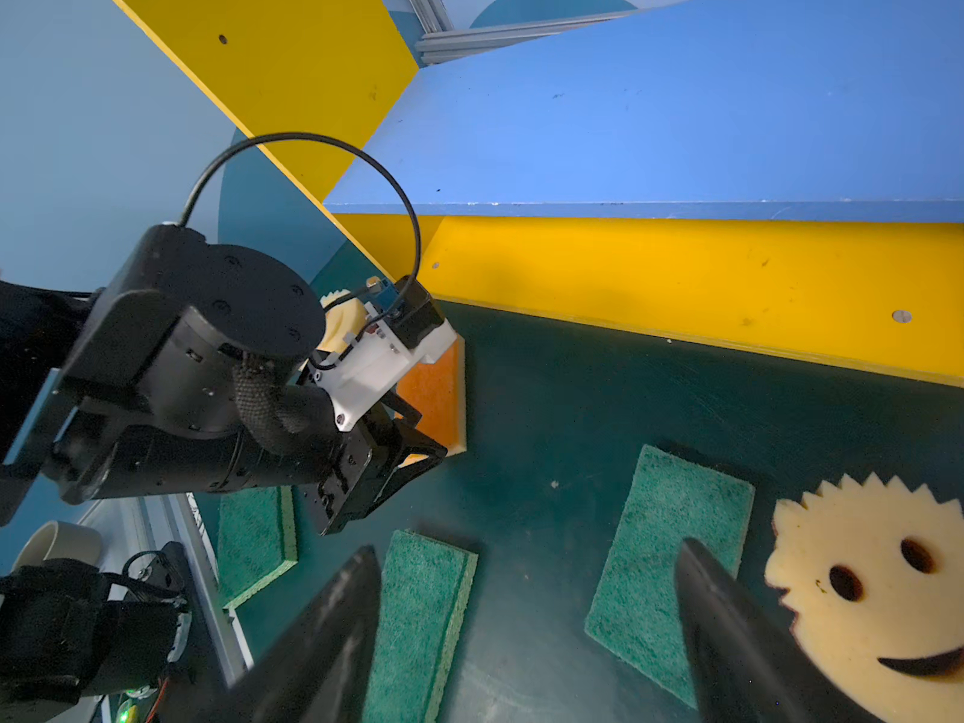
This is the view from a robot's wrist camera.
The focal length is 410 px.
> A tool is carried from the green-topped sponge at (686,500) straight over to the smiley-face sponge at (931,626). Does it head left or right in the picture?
right
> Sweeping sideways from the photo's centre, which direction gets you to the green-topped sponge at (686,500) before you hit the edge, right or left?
right
